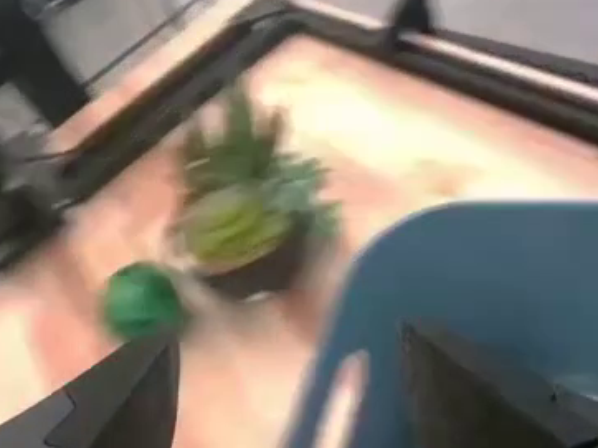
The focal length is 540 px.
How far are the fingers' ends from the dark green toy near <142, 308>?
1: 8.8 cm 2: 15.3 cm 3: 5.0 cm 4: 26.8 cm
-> 4: 26.8 cm
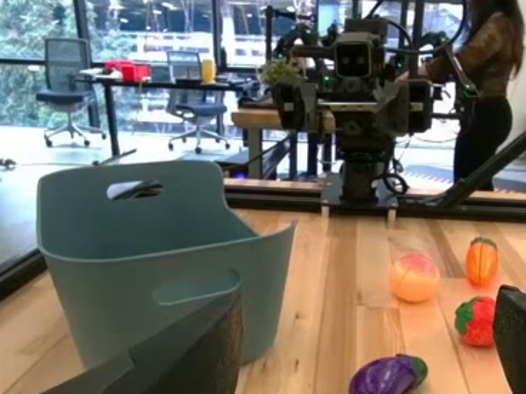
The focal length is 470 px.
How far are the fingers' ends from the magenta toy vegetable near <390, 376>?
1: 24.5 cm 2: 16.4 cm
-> 1: 24.5 cm
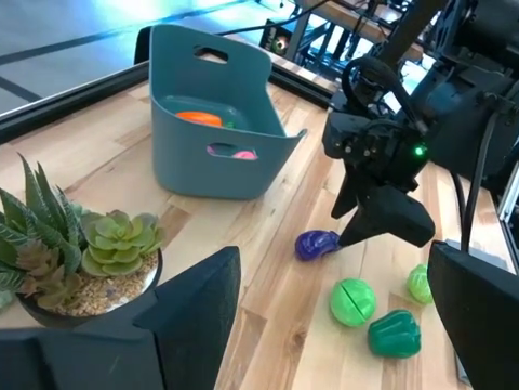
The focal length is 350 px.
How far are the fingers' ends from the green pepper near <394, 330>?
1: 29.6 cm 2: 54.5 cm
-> 1: 29.6 cm
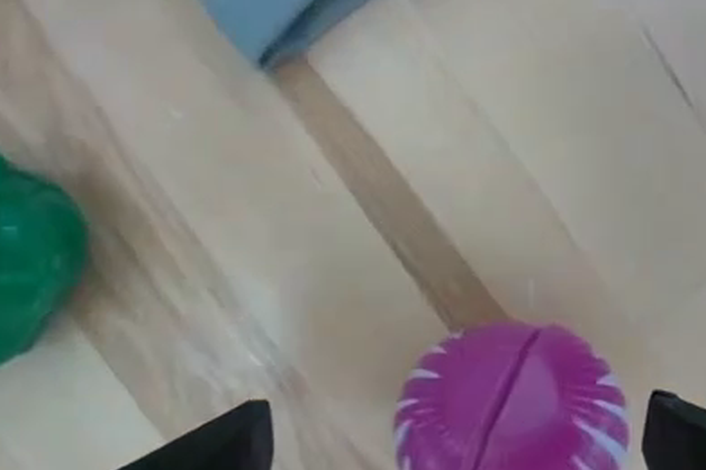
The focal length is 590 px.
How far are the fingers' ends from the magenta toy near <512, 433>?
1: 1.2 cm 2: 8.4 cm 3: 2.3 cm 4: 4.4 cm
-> 3: 2.3 cm
